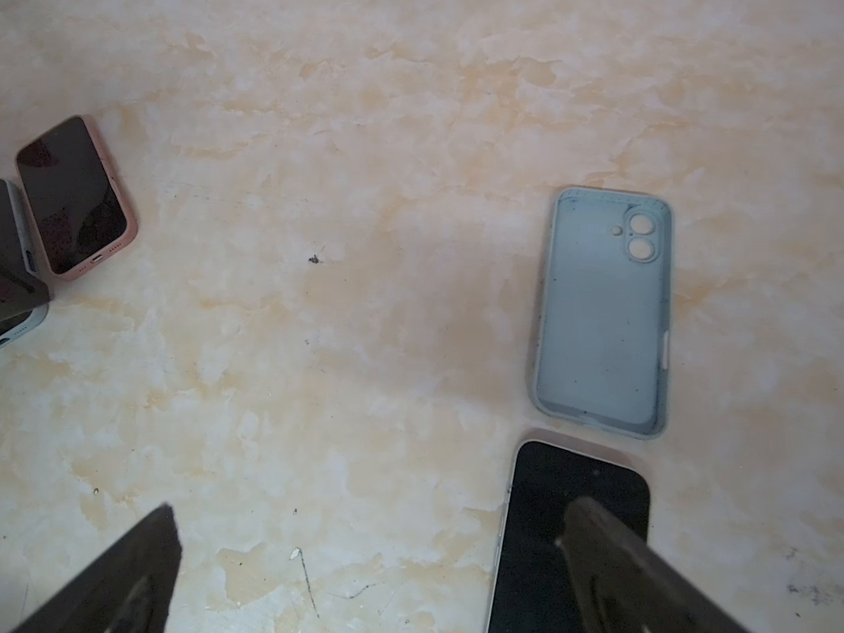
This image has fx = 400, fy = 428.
Report the depth value at the bare phone. Answer in centimeters.
Close to 22.4cm.
From end to end, how long is the empty pale blue case? Answer in centimeters.
It's about 15.3cm long.
